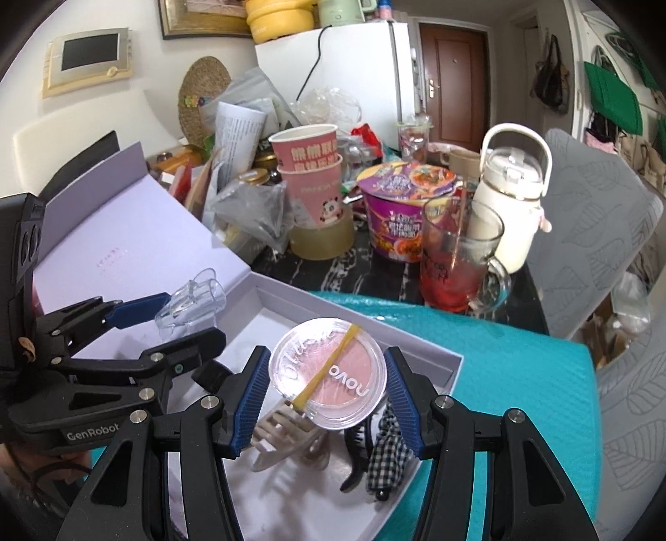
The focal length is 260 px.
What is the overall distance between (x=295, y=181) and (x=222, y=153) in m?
0.194

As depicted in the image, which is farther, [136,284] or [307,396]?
[136,284]

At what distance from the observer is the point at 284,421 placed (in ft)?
0.477

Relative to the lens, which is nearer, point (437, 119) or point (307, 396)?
point (307, 396)

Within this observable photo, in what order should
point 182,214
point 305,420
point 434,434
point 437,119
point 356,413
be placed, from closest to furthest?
point 434,434, point 356,413, point 305,420, point 182,214, point 437,119

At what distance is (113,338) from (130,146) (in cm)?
23.6

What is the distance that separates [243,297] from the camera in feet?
0.865

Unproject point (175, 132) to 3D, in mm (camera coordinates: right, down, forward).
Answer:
(-328, -327, 410)

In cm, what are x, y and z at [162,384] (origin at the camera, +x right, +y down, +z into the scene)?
(-7.2, 4.4, 8.9)

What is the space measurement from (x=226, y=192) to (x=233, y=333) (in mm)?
151

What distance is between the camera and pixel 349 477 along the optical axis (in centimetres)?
15.3

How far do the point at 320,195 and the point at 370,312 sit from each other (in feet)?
0.516

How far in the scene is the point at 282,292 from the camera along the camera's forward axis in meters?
0.249

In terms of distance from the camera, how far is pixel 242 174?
379mm

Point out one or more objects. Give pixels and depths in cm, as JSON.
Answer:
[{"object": "teal mat", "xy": [520, 374], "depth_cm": 18.3}, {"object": "black-and-white checked clip", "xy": [386, 457], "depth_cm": 13.8}, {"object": "box", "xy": [416, 345], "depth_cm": 18.5}, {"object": "round pink compact", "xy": [331, 376], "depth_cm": 10.8}, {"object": "white bottle", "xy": [512, 199], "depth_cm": 22.4}]

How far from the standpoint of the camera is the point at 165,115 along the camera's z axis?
0.414 metres

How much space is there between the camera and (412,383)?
8.6cm

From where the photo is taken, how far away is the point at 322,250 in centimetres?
36.1
